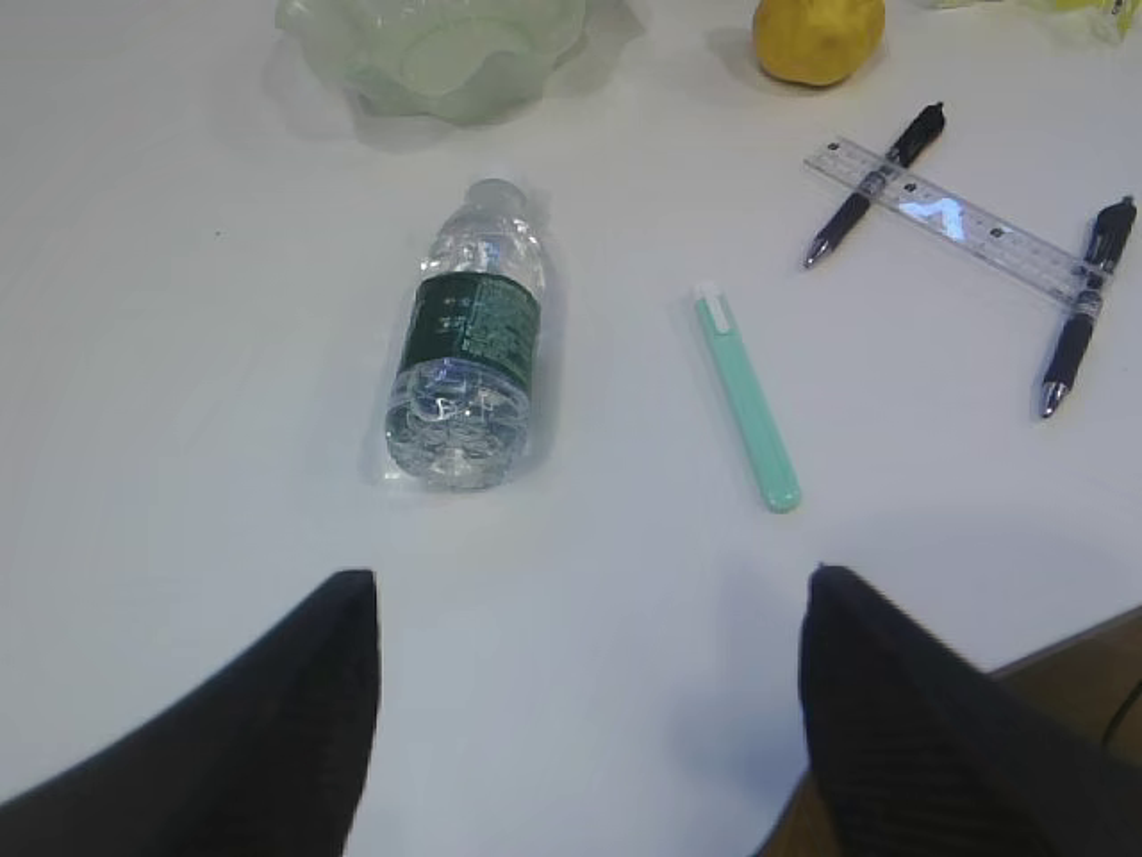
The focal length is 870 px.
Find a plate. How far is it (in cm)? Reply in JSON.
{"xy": [432, 43], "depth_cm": 60.6}
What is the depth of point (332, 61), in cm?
54.1
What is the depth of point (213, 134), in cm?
58.0
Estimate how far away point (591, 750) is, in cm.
32.4
